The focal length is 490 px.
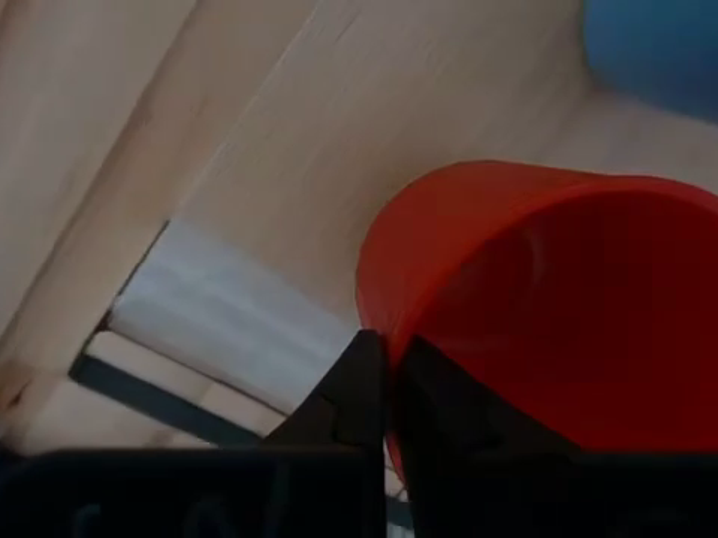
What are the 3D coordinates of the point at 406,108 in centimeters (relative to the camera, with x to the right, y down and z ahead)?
(1.7, -5.7, 17.3)

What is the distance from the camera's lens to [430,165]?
0.182 metres

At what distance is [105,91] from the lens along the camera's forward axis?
27.6cm

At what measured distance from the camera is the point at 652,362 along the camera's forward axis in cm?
13.6

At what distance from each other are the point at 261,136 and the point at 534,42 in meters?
0.103

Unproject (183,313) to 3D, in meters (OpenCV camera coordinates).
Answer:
(-0.066, 0.017, 0.181)

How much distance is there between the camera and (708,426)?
0.119 meters

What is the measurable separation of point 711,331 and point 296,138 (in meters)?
0.133

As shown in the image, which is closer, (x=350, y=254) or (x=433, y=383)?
(x=433, y=383)

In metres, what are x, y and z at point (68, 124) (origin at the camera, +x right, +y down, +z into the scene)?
(-0.171, -0.085, 0.277)

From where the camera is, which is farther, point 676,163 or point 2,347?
point 2,347

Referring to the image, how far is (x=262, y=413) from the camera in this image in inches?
8.06

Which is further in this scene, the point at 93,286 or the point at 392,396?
the point at 93,286

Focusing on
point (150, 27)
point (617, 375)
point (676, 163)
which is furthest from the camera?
point (150, 27)

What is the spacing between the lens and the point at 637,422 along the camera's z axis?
132mm

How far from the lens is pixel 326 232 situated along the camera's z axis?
7.17 inches

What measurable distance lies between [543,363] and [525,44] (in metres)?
0.112

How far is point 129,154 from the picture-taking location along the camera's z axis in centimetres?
29.1

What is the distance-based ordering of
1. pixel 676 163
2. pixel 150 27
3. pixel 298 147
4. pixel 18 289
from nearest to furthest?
pixel 298 147 → pixel 676 163 → pixel 150 27 → pixel 18 289

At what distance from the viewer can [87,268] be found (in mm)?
307

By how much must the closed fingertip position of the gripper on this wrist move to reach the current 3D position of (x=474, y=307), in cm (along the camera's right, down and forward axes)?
(3.4, -0.7, 6.3)

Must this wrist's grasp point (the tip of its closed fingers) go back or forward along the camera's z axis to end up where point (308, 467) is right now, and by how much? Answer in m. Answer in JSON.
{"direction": "back", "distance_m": 0.075}

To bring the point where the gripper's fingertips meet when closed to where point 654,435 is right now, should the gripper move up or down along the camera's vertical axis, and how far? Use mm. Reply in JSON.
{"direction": "down", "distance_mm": 23}

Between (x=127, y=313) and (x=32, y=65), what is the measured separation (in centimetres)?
18.5

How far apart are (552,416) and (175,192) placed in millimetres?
253

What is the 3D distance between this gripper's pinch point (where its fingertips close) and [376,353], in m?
0.020

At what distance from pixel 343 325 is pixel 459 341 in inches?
1.93
